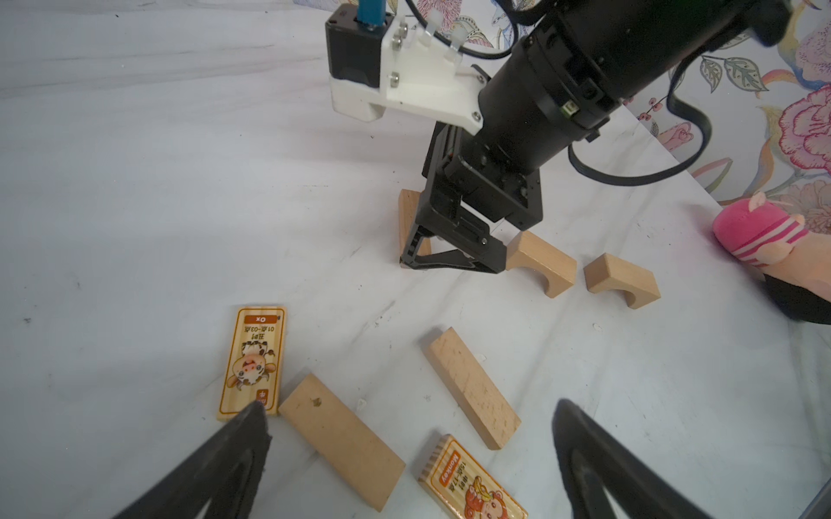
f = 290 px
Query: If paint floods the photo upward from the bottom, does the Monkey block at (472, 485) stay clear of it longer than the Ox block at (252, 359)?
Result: no
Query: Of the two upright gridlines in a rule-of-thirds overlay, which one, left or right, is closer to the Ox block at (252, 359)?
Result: left
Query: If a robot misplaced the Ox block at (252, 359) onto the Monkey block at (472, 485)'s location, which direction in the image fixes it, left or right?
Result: left
